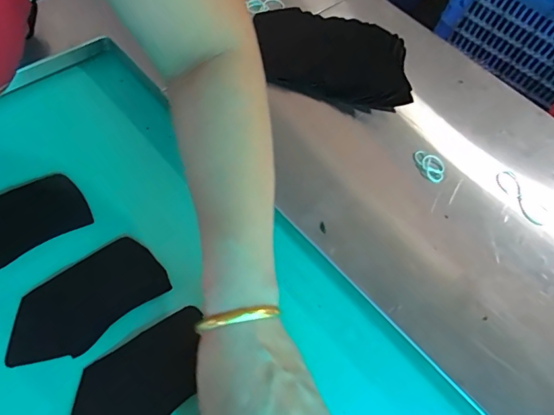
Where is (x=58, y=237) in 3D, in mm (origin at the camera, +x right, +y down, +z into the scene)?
(-198, 27, 384)

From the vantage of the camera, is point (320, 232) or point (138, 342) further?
point (320, 232)

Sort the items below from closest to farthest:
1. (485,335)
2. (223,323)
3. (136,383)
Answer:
(223,323) → (136,383) → (485,335)

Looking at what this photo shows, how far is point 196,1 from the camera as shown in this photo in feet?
0.93

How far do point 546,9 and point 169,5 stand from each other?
46.56 inches

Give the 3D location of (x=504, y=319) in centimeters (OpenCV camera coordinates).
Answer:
(19.8, 9.8, 39.1)

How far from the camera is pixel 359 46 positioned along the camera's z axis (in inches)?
20.08

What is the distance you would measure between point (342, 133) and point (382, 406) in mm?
265

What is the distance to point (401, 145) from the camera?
474 mm

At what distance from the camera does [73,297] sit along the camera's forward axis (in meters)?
0.36

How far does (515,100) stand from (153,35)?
0.43 m

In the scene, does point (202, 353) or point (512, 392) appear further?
point (512, 392)

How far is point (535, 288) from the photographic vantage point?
1.340 feet

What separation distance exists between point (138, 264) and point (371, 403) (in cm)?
23.1

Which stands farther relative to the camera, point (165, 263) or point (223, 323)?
point (165, 263)

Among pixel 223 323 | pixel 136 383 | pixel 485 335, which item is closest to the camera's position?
pixel 223 323

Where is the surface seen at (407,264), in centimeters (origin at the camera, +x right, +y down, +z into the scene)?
(12.1, 5.3, 41.0)

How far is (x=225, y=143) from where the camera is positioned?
1.003 feet

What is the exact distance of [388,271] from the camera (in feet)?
1.32

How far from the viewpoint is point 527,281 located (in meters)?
0.41

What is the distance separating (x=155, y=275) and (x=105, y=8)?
1.326 ft

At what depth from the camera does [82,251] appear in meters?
0.38

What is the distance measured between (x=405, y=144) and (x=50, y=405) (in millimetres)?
408
